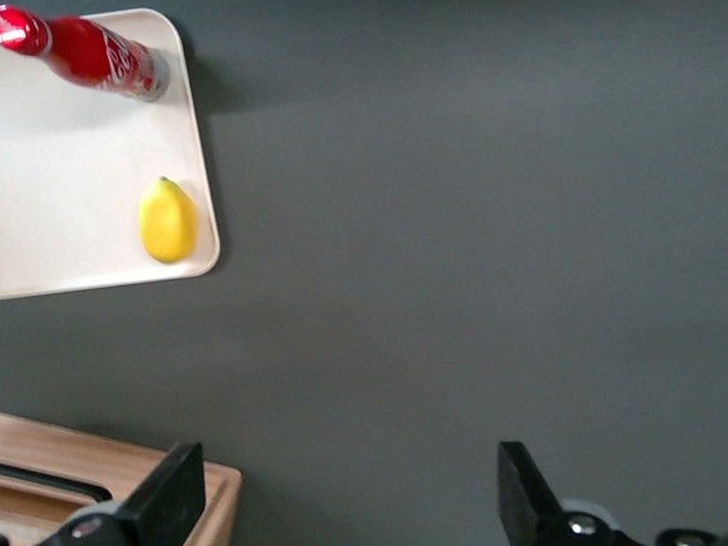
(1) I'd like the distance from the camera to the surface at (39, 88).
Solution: Estimated at 510 millimetres.
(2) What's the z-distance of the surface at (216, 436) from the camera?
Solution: It's roughly 584 millimetres from the lens.
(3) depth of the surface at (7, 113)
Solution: The camera is 515 millimetres from the surface at (7, 113).
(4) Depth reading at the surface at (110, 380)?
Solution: Somewhere near 572 millimetres.
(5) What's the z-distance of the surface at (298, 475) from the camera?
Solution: 593 millimetres or so.
